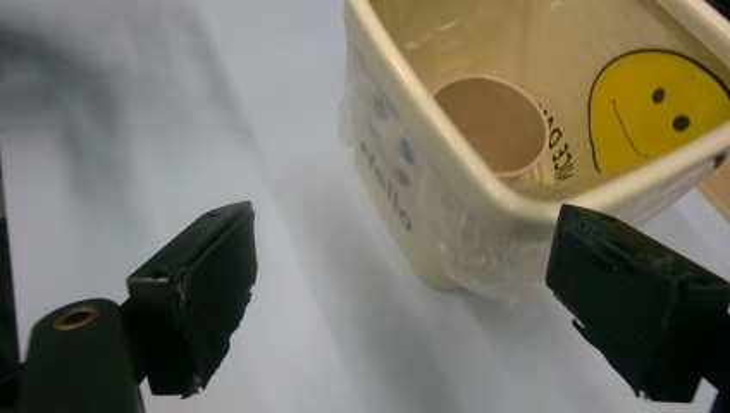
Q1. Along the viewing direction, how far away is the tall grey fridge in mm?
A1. This image doesn't seem to have a tall grey fridge in it.

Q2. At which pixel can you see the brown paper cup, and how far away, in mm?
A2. (494, 121), 248 mm

